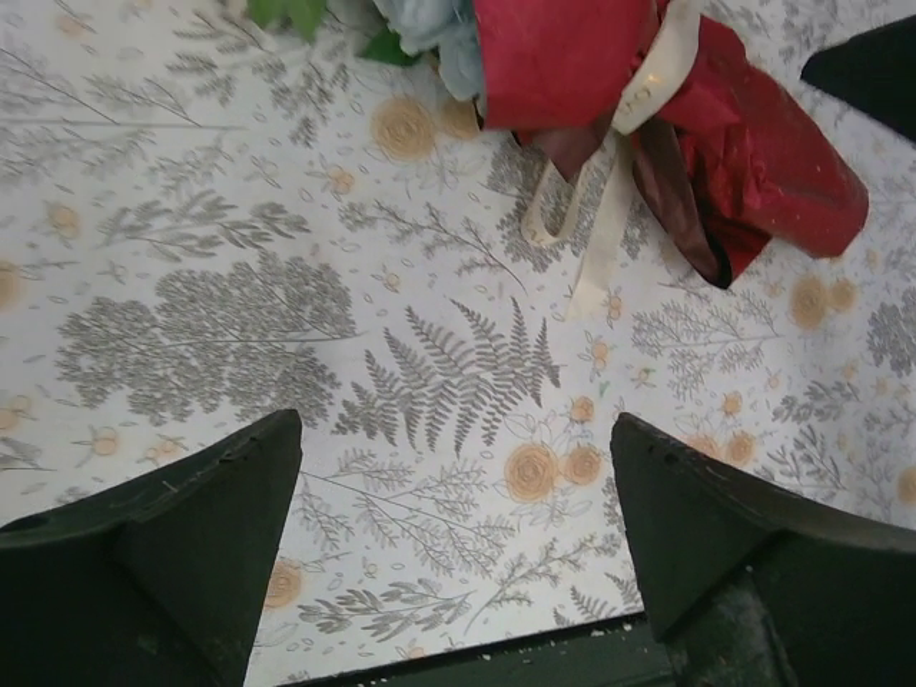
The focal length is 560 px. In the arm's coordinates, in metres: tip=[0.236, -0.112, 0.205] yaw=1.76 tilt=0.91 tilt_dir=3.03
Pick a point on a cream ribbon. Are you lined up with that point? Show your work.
Cream ribbon: at (669, 60)
Where the gripper would land if it went straight down: (337, 375)
Offset right in the picture ≈ 0.174 m
Offset up in the picture ≈ 0.186 m
Picture right, in the arm's axes = (cos(yaw), sin(yaw)) = (cos(1.76), sin(1.76)) = (-0.188, 0.982)
Picture up, in the arm's axes = (-sin(yaw), cos(yaw)) = (-0.982, -0.188)
Move = offset right · picture right + offset up · picture up = 0.174 · (-0.188, 0.982) + 0.186 · (-0.982, -0.188) = (-0.215, 0.136) m
New position = tip + move = (0.236, -0.112) + (-0.215, 0.136) = (0.021, 0.024) m
Length of the move = √((-0.215)² + 0.136²) = 0.254 m
Lined up (within 0.02 m)? 0.254 ≥ 0.02, so no
